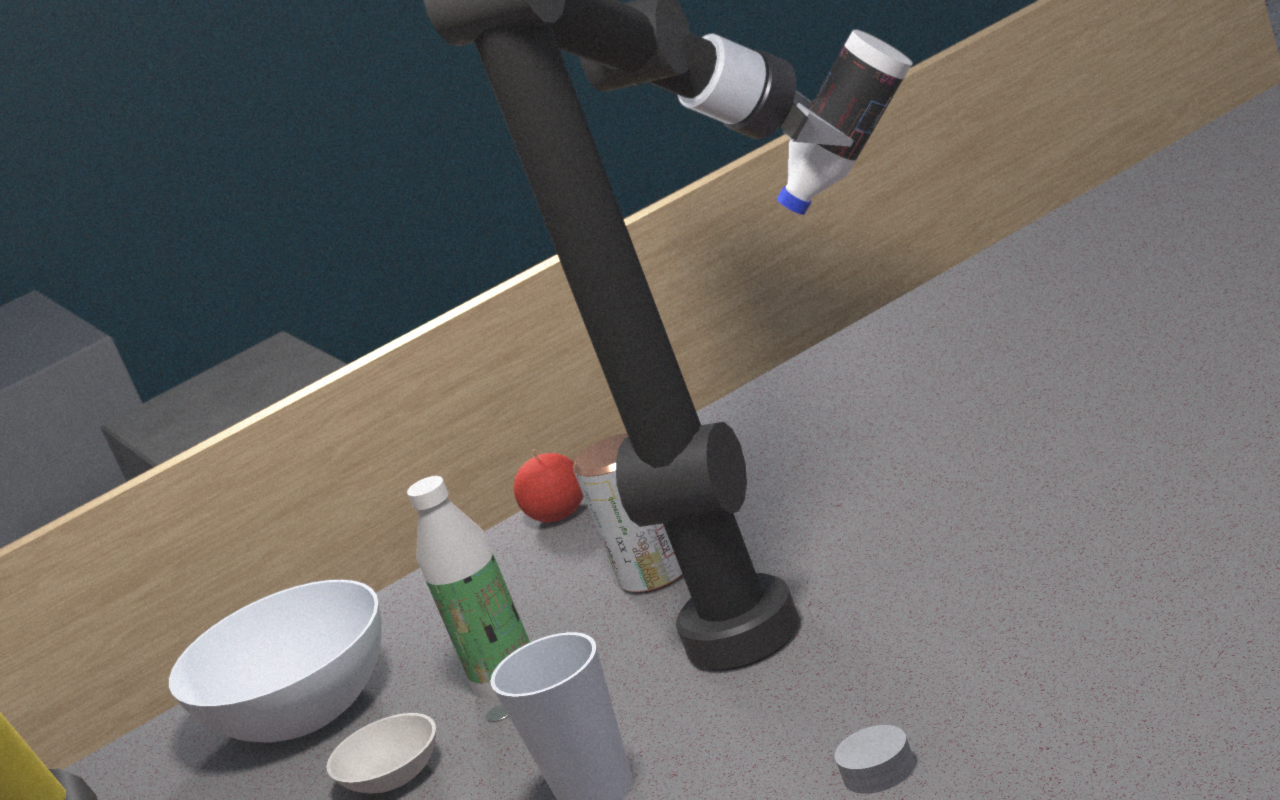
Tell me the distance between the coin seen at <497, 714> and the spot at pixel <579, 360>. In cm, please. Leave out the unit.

70

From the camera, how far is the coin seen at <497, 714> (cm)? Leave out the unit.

208

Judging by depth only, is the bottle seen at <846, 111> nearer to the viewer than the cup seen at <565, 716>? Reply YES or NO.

NO

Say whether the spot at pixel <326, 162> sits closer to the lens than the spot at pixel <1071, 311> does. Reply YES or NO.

NO

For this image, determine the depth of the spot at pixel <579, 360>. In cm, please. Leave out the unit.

272

